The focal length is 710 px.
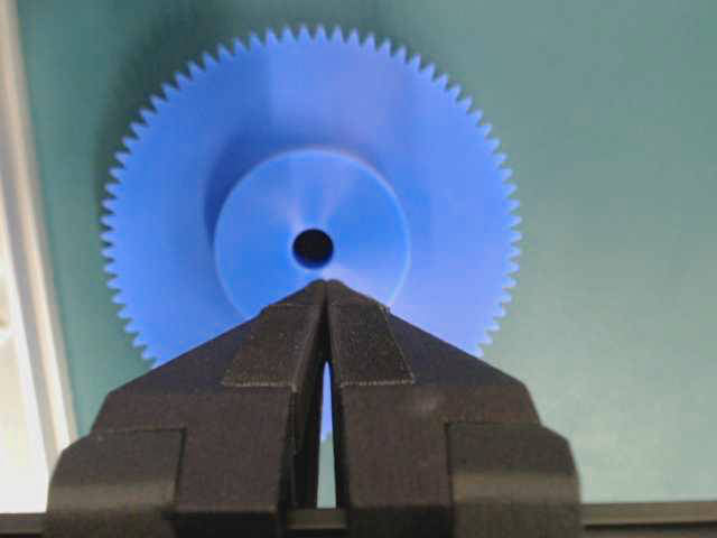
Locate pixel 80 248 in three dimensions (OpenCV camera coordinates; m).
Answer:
(-0.083, -0.005, 0.223)

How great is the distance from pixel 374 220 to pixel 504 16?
75mm

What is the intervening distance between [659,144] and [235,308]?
14.2 cm

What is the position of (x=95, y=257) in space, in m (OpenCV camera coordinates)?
(-0.078, -0.002, 0.223)

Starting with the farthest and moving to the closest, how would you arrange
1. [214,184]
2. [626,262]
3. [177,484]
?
[626,262]
[214,184]
[177,484]

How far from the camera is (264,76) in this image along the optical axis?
20.7 centimetres

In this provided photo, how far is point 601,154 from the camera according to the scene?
224mm

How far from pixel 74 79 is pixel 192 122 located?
40 millimetres

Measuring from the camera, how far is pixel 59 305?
0.225m

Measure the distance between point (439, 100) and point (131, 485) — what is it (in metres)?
0.159

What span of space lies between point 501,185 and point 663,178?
56 mm

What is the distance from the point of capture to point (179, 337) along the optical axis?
0.710 ft

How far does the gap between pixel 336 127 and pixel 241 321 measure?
64 mm

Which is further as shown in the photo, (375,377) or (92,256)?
(92,256)

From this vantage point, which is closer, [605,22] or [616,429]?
[605,22]

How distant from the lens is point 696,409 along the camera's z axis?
24.0cm

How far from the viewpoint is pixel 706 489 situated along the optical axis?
0.246 m

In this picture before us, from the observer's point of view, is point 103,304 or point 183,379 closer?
point 183,379

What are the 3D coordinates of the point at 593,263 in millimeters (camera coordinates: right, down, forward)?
(80, 0, 229)

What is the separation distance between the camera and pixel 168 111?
8.15 inches

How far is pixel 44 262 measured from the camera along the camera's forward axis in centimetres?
21.8

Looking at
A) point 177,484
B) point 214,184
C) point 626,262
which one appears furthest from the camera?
point 626,262

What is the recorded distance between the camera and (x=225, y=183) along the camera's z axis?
8.22 inches
